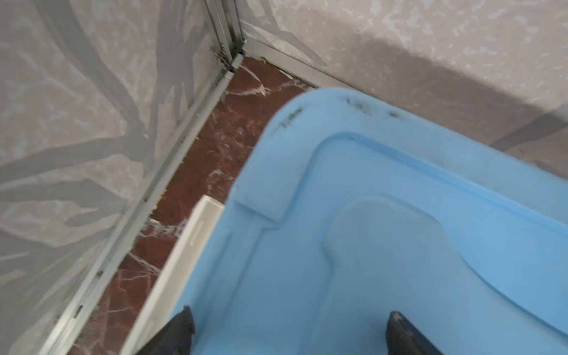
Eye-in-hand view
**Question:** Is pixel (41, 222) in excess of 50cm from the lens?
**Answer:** no

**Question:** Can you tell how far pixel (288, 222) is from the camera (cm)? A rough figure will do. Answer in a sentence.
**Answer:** From the viewpoint of this photo, pixel (288, 222) is 10cm away.

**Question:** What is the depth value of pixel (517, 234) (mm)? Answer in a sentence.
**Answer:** The distance between the lens and pixel (517, 234) is 103mm.

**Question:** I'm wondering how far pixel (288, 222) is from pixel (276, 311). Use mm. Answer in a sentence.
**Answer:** The actual distance between pixel (276, 311) and pixel (288, 222) is close to 33mm.

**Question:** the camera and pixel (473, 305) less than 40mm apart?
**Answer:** no

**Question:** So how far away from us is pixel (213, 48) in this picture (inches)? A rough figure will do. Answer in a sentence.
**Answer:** Pixel (213, 48) lies at roughly 14in from the camera.

